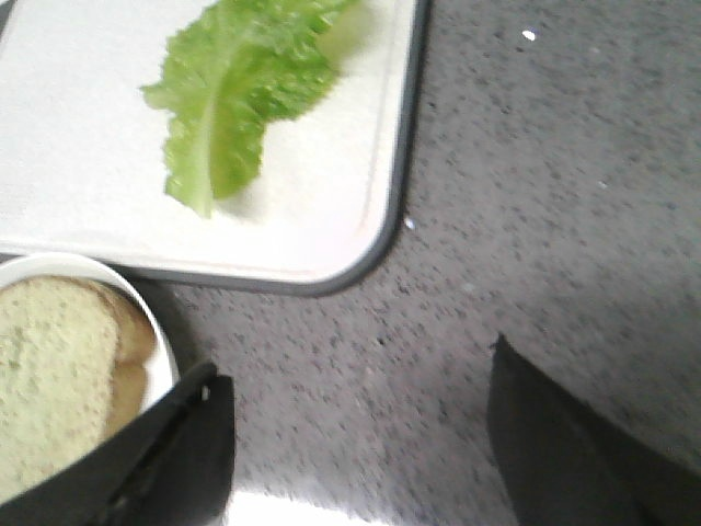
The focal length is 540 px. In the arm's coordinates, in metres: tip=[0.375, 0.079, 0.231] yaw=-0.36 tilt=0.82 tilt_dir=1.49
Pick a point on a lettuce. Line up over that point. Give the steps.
Lettuce: pixel (246, 68)
Spot straight below the gripper: (443, 441)
Gap right in the image: about -0.081 m
Gap up in the image: about 0.187 m
Image right, in the arm's axes = (cos(yaw), sin(yaw)) = (cos(-0.36), sin(-0.36)) = (0.936, -0.352)
Image up, in the arm's axes = (-sin(yaw), cos(yaw)) = (0.352, 0.936)
Move = gap right * image right + gap up * image up = -0.081 * (0.936, -0.352) + 0.187 * (0.352, 0.936) = (-0.010, 0.204) m
New position = tip + move = (0.375, 0.079) + (-0.010, 0.204) = (0.365, 0.283) m
Distance to move = sqrt((-0.010)^2 + 0.204^2) = 0.204 m
Lined up before moving (within 0.02 m)? 0.204 >= 0.02, so no
